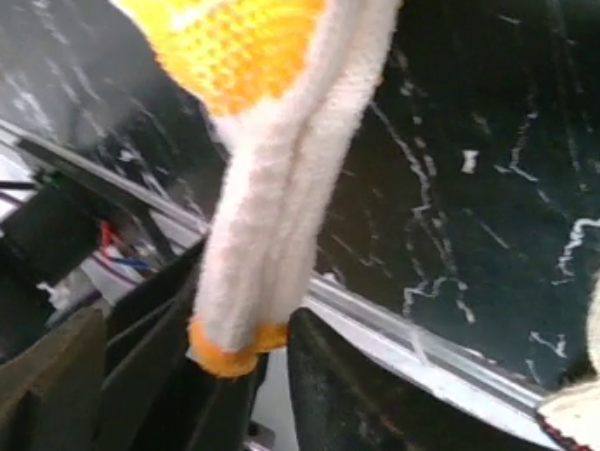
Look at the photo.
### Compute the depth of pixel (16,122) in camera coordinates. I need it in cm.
Estimated at 51.3 cm.

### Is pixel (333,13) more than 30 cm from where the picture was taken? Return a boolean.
false

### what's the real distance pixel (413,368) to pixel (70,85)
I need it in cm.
About 22.4 cm apart.

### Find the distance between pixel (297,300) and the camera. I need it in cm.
That's 15.3 cm.

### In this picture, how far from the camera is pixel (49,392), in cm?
9.3 cm from the camera.

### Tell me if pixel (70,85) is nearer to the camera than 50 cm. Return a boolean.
true

